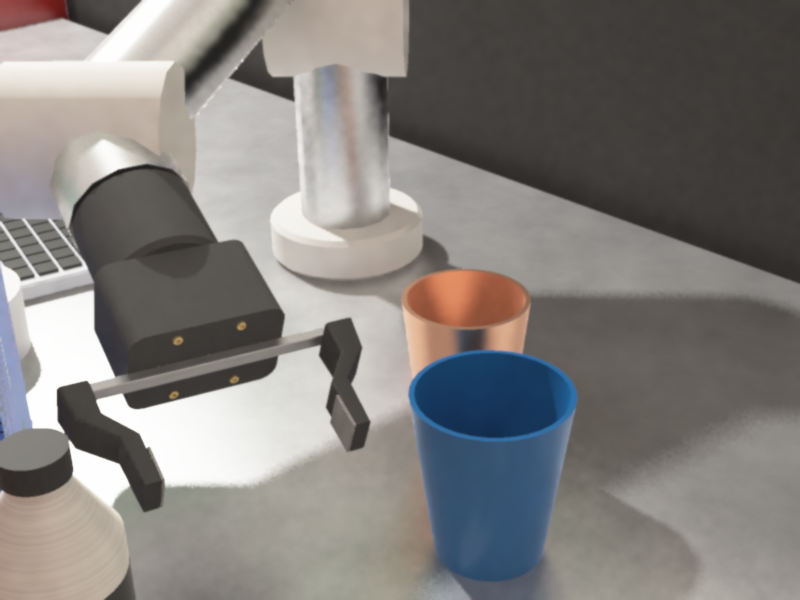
From the viewpoint of this photo, the cup at [491, 476] is 58.6 centimeters away.
The spot at pixel [718, 154] is farther from the camera than the spot at pixel [161, 490] by 42.1 centimeters.
Along the camera's viewing axis, the spot at pixel [13, 74] is 69.1 centimeters out.
The estimated depth of the spot at pixel [21, 309] from the camera is 84.0 centimeters.
The estimated distance from the cup at [491, 476] to the spot at pixel [21, 309] is 41.2 centimeters.
Judging by eye, the spot at pixel [380, 107] is 91.7 centimeters from the camera.
The 3D distance between the spot at pixel [380, 107] and the spot at pixel [161, 490] comes to 45.0 centimeters.
